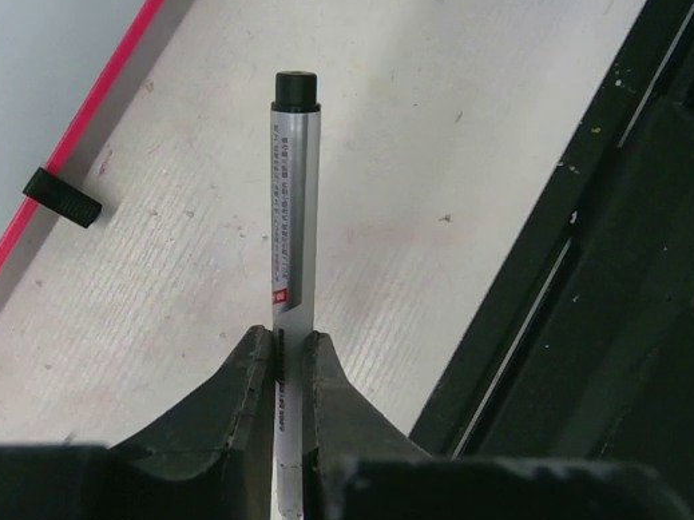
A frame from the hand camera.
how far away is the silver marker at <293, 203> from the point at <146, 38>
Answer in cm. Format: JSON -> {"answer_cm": 18.4}
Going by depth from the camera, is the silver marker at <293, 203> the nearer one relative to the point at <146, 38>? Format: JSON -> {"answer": true}
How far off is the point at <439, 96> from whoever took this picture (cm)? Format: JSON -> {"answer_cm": 29.0}
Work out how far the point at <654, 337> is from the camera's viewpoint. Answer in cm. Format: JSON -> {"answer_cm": 31.3}
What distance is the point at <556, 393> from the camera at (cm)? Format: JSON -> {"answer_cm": 30.6}
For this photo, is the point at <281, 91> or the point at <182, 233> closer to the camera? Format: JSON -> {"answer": "point at <281, 91>"}
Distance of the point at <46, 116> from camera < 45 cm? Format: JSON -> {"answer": true}
